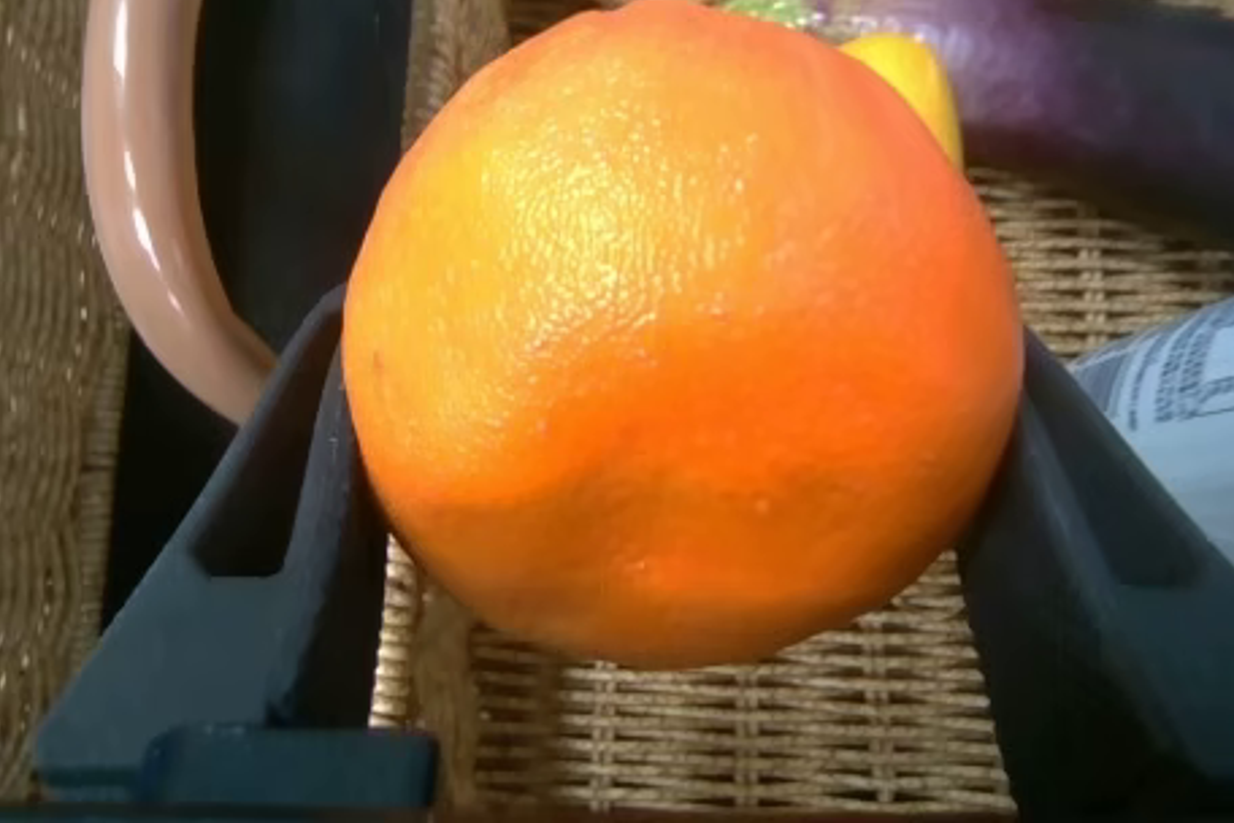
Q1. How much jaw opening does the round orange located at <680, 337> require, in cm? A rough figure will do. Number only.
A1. 7

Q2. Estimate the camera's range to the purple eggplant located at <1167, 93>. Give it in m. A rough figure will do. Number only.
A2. 0.19

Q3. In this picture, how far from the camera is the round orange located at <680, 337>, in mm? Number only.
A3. 75

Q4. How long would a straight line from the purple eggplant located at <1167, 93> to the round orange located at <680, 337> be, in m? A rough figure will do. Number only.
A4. 0.17

